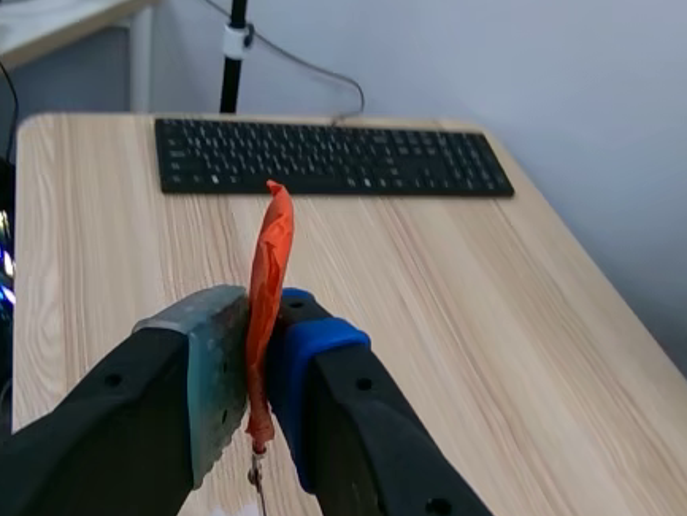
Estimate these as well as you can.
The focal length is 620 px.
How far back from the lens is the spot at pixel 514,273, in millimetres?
660
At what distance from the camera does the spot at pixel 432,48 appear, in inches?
33.1
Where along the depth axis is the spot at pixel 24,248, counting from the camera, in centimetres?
53.3
